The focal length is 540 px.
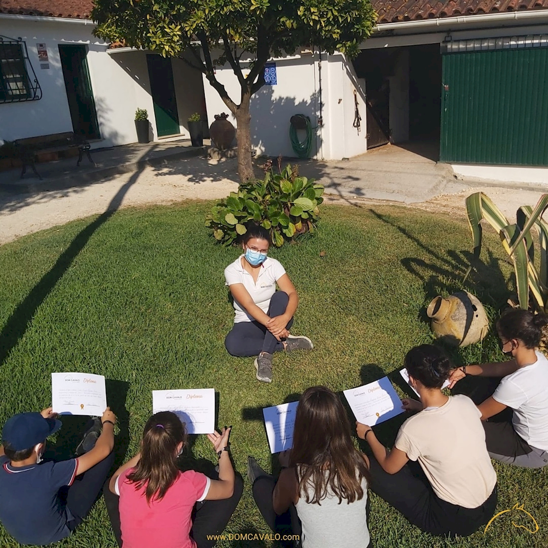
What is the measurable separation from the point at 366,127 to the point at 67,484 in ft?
41.5

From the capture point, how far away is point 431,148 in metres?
14.1

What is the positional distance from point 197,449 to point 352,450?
1.40 metres

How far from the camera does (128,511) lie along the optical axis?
102 inches

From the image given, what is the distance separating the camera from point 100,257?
269 inches

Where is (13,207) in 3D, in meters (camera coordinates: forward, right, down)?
(9.94, -4.81, -1.24)

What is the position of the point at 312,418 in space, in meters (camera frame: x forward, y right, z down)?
(2.59, 0.18, 0.70)

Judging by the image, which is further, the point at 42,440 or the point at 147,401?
the point at 147,401

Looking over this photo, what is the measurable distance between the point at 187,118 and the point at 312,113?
6615mm

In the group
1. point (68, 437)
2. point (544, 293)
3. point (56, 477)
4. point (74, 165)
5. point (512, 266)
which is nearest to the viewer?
point (56, 477)

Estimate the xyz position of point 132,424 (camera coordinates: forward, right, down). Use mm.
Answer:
(3873, -1020, 1088)

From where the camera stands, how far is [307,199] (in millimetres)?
6891

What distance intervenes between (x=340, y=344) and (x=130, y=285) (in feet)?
8.29

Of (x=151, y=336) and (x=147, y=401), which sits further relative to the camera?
(x=151, y=336)

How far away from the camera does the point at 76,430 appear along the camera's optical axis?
3.83 metres

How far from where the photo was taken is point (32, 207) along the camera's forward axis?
9844 mm

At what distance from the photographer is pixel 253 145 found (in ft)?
47.5

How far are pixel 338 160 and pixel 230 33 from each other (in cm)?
641

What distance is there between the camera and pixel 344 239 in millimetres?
7121

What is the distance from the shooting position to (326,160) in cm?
1327

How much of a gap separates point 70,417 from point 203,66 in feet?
19.9

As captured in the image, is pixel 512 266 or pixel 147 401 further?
pixel 512 266

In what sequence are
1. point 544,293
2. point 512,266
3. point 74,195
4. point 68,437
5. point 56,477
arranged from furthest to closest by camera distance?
1. point 74,195
2. point 512,266
3. point 544,293
4. point 68,437
5. point 56,477
